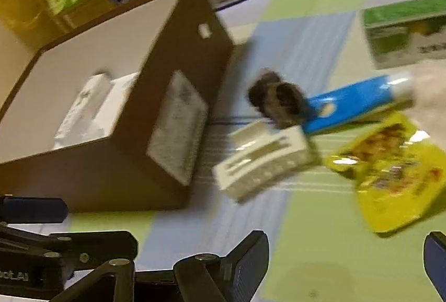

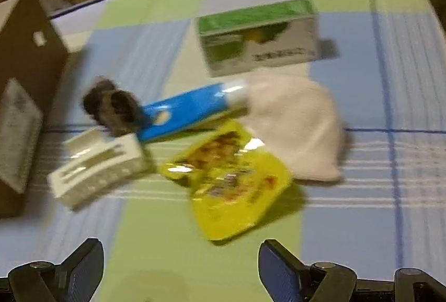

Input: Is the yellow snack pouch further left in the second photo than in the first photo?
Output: yes
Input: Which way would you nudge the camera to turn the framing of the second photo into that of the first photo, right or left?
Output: left
